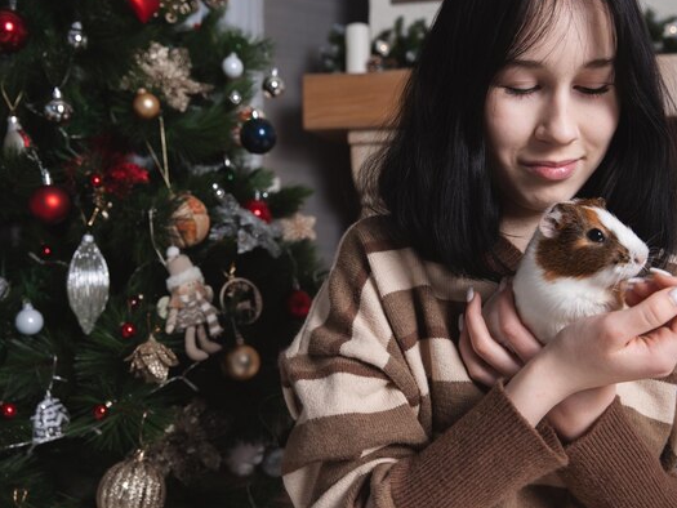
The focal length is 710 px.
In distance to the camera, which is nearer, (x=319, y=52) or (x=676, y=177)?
(x=676, y=177)

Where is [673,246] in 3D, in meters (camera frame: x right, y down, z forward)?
(0.36, -0.01, 0.76)

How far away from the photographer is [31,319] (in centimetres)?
100

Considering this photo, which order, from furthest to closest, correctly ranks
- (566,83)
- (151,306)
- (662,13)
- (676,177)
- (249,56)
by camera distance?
(662,13) → (249,56) → (151,306) → (676,177) → (566,83)

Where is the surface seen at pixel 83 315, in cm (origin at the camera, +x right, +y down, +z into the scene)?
(-36, 9, 102)

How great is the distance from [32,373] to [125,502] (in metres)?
0.23

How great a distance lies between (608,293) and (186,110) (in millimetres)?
844

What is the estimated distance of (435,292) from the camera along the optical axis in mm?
748

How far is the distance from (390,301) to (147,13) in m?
0.61

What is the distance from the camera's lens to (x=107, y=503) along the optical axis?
1053mm

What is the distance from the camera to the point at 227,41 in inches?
49.6

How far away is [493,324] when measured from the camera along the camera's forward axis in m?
0.64

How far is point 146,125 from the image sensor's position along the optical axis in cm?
110

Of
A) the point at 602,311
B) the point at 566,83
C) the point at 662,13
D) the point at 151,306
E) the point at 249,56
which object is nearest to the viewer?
the point at 602,311

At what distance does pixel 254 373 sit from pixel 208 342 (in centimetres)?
9

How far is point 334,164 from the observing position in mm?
2135

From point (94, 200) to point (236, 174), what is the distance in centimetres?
30

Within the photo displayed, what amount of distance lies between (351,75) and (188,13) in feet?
2.22

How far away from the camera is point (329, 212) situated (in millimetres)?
2164

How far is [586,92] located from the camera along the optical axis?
0.67 metres

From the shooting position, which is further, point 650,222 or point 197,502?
point 197,502

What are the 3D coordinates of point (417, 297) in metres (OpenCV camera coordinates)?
(0.08, 0.05, 0.75)

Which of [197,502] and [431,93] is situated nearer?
[431,93]
